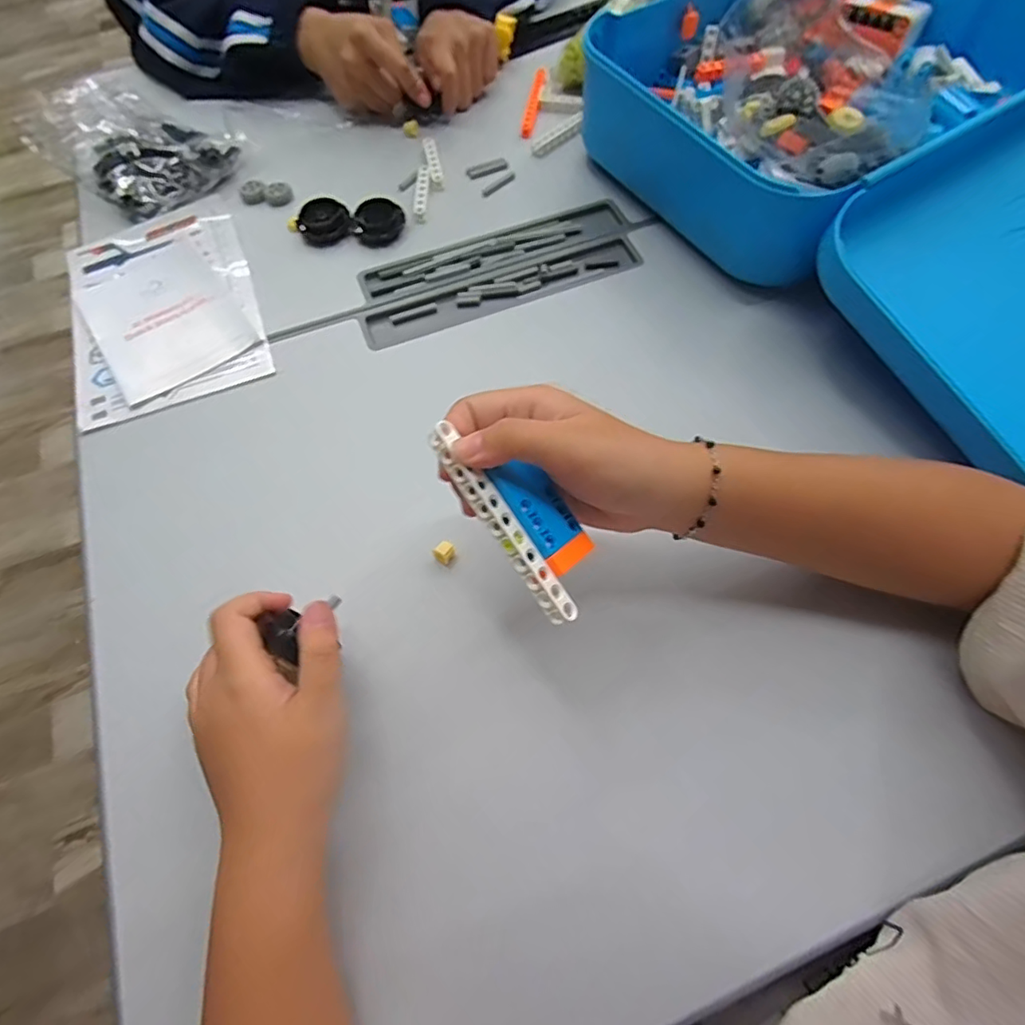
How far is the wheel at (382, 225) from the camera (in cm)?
49.8
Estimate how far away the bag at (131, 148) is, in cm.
52.3
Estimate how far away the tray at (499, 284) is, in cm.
48.6
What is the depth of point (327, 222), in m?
0.491
